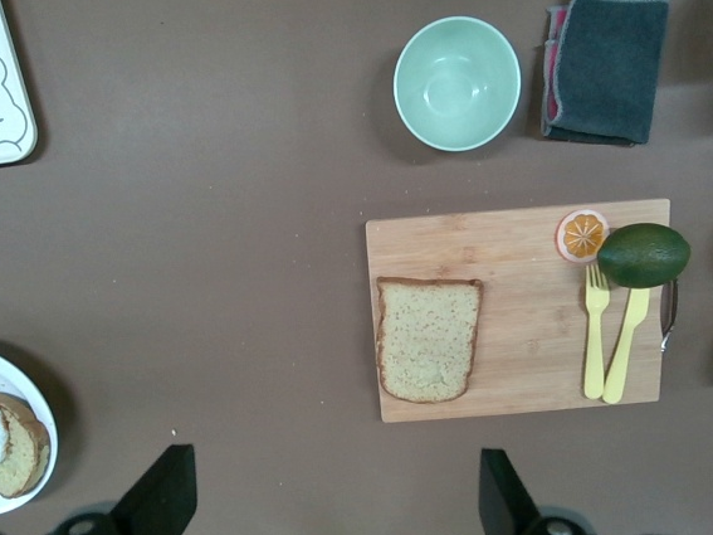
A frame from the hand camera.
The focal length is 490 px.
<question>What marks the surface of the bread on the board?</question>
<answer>It is pale with small brown specks scattered across it.</answer>
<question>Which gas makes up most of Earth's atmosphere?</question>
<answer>Nitrogen</answer>
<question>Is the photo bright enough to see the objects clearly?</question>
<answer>Yes, it's clearly lit</answer>
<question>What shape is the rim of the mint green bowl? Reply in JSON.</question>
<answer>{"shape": "round"}</answer>
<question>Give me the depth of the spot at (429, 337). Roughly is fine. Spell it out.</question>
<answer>Five hundred fifty millimetres</answer>
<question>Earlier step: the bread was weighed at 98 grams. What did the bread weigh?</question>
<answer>98 grams</answer>
